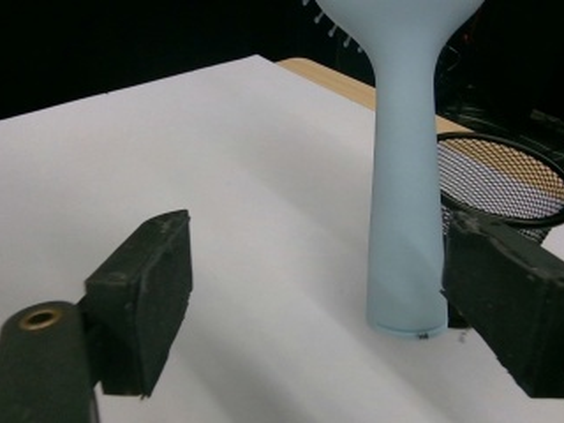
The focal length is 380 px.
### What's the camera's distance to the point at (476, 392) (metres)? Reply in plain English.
The point at (476, 392) appears at a camera distance of 0.22 m.

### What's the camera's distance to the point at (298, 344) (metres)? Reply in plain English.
The point at (298, 344) appears at a camera distance of 0.24 m.

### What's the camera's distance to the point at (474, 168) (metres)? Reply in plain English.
The point at (474, 168) appears at a camera distance of 0.25 m.

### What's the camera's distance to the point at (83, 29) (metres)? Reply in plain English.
The point at (83, 29) appears at a camera distance of 0.78 m.

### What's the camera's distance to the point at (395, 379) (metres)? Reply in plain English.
The point at (395, 379) appears at a camera distance of 0.22 m.

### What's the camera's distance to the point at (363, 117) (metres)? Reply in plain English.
The point at (363, 117) appears at a camera distance of 0.46 m.

